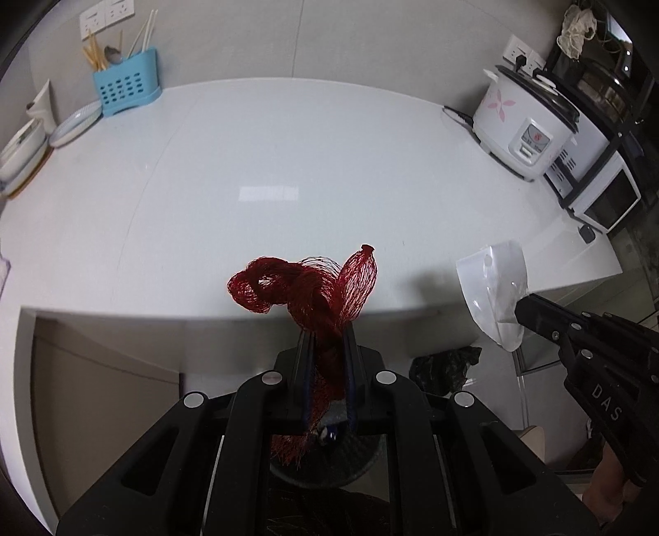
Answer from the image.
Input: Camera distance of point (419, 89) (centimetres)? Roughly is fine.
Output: around 50cm
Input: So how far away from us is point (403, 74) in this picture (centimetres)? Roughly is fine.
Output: around 46cm
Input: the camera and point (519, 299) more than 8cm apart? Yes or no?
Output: yes
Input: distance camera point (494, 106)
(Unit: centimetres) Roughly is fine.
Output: around 37cm
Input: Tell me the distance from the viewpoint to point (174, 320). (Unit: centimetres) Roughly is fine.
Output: around 19cm
